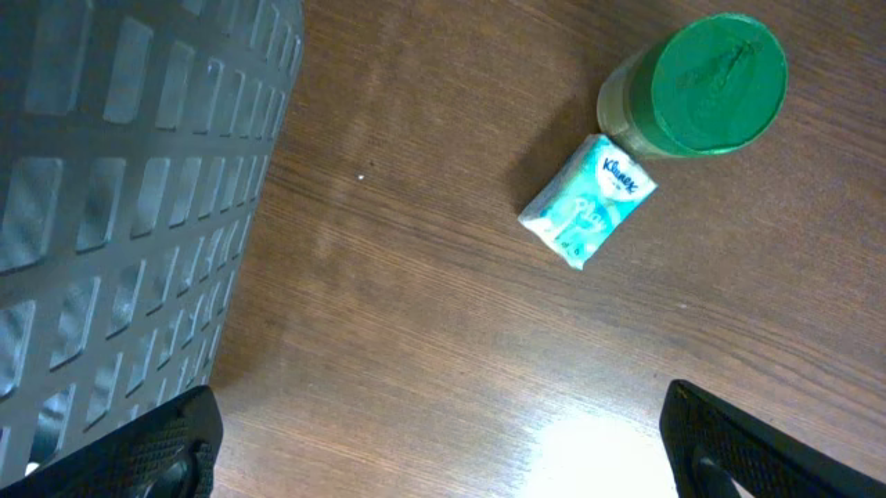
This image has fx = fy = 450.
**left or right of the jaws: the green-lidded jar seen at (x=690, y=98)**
right

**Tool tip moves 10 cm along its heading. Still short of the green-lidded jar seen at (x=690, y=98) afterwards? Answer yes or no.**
yes

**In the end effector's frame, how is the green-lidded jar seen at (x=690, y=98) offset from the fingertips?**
12.0 cm to the right, 4.3 cm up, 15.6 cm forward

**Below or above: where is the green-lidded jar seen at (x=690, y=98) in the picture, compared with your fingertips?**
above

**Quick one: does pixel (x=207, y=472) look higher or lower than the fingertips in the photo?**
lower

